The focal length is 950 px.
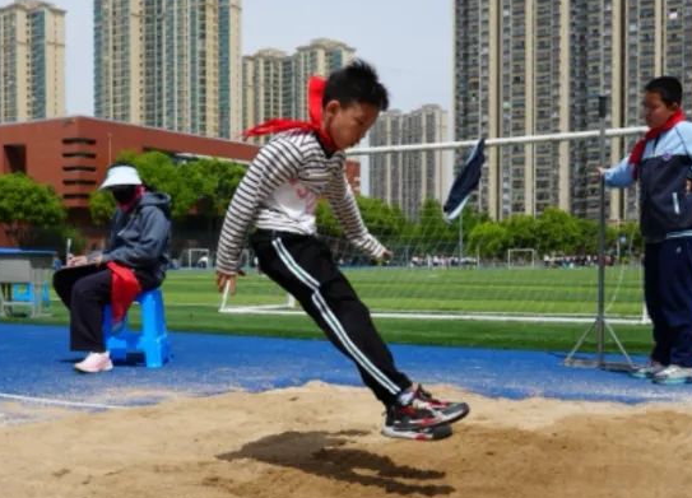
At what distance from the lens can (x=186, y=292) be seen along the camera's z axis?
2488 centimetres

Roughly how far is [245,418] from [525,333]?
22.0 ft

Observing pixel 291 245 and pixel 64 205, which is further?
pixel 64 205

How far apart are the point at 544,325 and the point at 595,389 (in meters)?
5.78

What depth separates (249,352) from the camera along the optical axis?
1025 cm

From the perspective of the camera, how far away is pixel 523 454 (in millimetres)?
4699

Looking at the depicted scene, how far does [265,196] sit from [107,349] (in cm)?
523

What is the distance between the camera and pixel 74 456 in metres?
4.78

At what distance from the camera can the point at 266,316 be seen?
608 inches

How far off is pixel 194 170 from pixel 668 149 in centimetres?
6780

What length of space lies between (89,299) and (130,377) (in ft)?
3.35

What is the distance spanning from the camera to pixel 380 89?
464 centimetres

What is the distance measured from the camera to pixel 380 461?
469 centimetres

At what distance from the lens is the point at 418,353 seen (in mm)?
10194

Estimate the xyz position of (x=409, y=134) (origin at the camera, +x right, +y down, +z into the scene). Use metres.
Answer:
(4.74, -8.50, 71.65)

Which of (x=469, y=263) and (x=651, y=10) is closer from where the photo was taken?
(x=469, y=263)

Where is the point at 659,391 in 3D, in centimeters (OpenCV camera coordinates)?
(242, 111, 733)

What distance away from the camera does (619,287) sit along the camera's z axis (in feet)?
46.1

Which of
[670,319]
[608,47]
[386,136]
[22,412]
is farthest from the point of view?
[608,47]

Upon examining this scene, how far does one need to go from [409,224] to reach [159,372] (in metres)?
5.97

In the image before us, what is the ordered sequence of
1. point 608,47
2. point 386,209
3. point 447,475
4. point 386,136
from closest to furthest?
1. point 447,475
2. point 386,209
3. point 386,136
4. point 608,47

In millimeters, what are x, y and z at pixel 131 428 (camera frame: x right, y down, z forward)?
(-1262, 1059, 5541)
